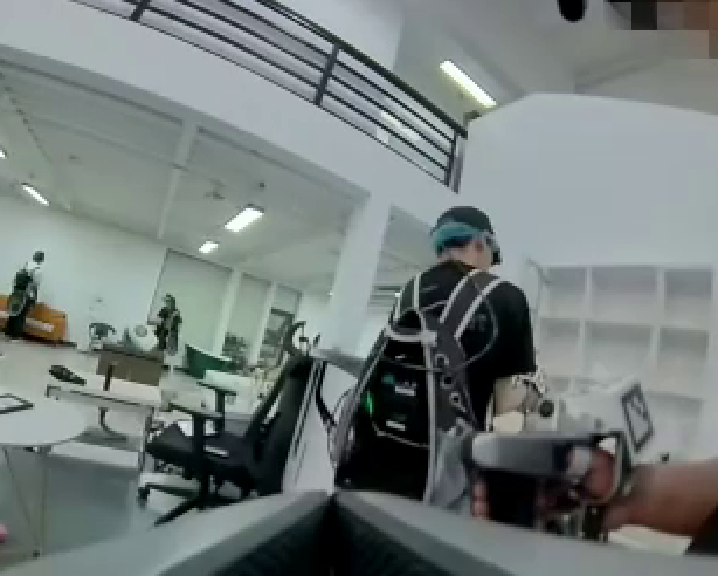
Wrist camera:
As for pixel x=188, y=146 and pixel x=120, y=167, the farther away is pixel x=120, y=167.
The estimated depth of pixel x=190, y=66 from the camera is 6.7 feet.
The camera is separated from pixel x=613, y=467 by 0.7 feet.
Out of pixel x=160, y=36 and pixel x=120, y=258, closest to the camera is pixel x=160, y=36.
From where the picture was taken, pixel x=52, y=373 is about 5.3 feet away.
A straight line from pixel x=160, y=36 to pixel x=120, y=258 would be 17.7 feet long.
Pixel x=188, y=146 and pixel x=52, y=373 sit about 6.9 feet from each other.
